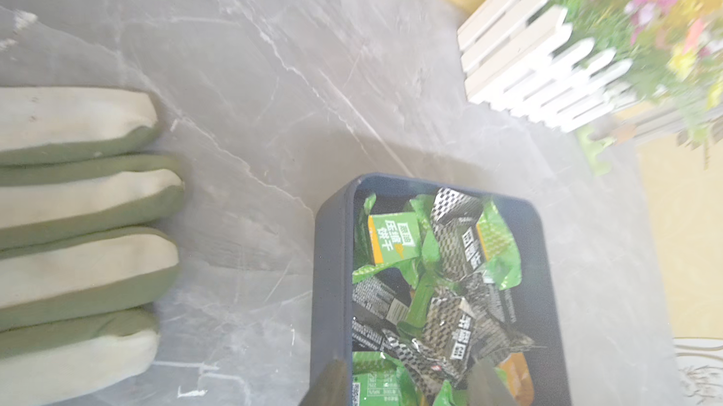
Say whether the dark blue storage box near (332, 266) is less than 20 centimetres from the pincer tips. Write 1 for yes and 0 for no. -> 1
